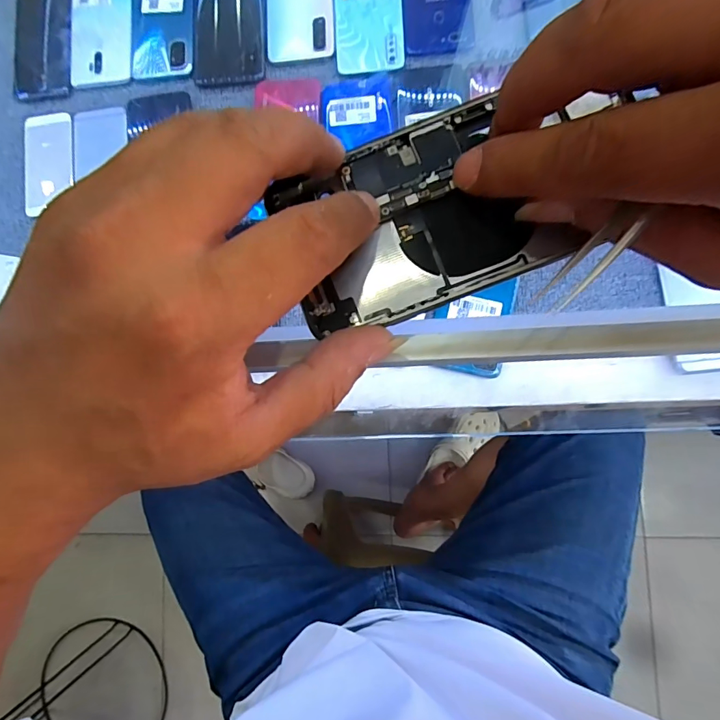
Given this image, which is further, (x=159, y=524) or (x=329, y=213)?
(x=159, y=524)

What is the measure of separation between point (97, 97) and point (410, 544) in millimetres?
1039

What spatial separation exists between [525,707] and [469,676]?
0.152 ft

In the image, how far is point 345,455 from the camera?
1.042m

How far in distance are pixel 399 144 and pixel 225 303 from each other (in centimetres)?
11.2

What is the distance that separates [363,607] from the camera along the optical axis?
18.68 inches

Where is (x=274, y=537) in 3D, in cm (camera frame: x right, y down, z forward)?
(-12.0, 24.5, 54.3)

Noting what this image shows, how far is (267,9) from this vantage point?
50.4cm

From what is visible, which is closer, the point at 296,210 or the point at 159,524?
the point at 296,210

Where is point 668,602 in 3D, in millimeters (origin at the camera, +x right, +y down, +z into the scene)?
(715, 577, 1009)

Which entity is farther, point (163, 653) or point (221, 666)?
point (163, 653)

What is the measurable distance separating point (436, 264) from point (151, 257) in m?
0.105

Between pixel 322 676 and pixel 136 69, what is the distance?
25.79 inches

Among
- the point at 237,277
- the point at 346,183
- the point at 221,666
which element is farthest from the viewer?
the point at 221,666

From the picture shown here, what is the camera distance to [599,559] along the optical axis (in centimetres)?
49.1

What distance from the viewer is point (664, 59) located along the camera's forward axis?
0.378 feet

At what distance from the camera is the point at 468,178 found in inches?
6.54

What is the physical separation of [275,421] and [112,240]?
0.227ft

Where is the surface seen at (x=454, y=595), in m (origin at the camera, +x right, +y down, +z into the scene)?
(0.109, 0.282, 0.486)

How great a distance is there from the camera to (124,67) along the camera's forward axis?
1.626ft

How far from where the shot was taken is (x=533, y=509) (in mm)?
526

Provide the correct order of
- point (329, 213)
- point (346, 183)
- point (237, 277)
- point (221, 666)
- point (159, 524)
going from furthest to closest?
point (159, 524) → point (221, 666) → point (346, 183) → point (329, 213) → point (237, 277)

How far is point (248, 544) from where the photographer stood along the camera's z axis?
0.525 m
